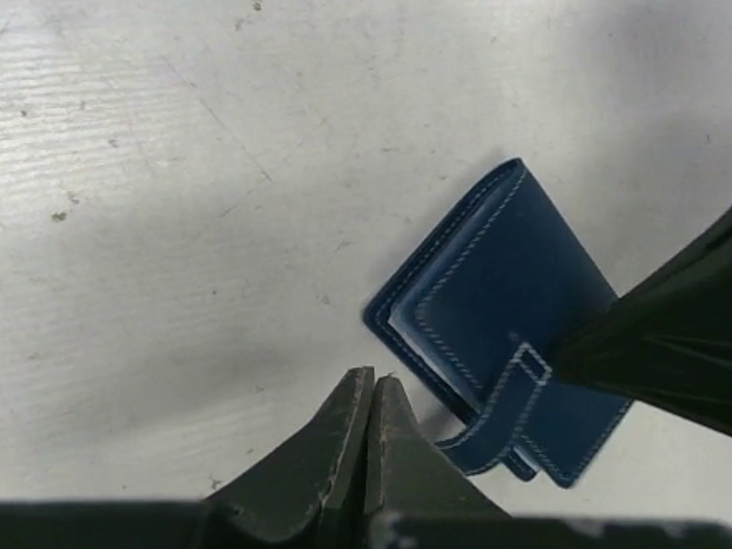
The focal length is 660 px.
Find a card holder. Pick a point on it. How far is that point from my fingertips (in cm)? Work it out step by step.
Where the fingertips would meet: at (373, 389), depth ≈ 14.9 cm
Card holder: at (474, 310), depth ≈ 21.9 cm
Ahead = object depth − fingertip depth = 21.9 − 14.9 = 7.0 cm
Right of the fingertips ≈ 3.1 cm
Down from the fingertips ≈ -1.8 cm
Distance = √(ahead² + right² + down²) = √(7.0² + 3.1² + (-1.8)²) = 7.9 cm
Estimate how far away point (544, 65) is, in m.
0.241
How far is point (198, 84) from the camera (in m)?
0.192
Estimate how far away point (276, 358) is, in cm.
21.6
